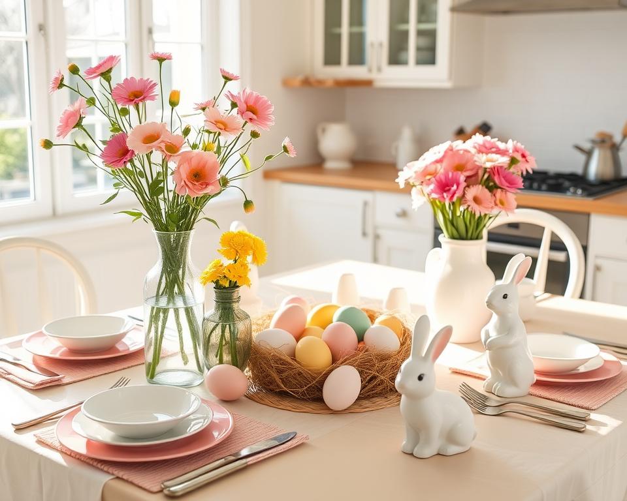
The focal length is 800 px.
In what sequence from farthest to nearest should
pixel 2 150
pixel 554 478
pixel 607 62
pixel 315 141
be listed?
pixel 315 141 → pixel 607 62 → pixel 2 150 → pixel 554 478

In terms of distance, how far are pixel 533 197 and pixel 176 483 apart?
7.45 ft

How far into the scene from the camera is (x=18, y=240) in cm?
192

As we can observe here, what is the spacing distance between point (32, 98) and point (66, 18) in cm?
34

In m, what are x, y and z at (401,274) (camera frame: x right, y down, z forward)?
(0.24, 0.07, 2.23)

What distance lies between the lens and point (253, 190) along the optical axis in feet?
12.3

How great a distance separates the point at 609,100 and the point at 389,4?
1043 millimetres

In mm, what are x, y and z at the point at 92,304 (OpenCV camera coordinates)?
(-533, 131, 1939)

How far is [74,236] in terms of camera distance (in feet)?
9.68

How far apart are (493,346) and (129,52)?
2.31 meters

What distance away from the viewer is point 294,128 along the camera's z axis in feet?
12.9

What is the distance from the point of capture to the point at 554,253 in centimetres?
292

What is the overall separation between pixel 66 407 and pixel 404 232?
2253 mm

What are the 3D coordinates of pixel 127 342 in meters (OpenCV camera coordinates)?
(-0.37, 0.18, 1.60)

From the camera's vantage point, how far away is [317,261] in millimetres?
3725

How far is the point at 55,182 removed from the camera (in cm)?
299

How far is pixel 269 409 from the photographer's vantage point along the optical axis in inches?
51.3

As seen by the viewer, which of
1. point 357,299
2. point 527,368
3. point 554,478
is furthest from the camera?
point 357,299

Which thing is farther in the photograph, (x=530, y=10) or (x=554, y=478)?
(x=530, y=10)

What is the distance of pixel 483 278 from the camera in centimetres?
163

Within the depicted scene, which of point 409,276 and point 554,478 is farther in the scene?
point 409,276

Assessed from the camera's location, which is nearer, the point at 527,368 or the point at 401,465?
the point at 401,465

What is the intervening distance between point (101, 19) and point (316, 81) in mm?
1054
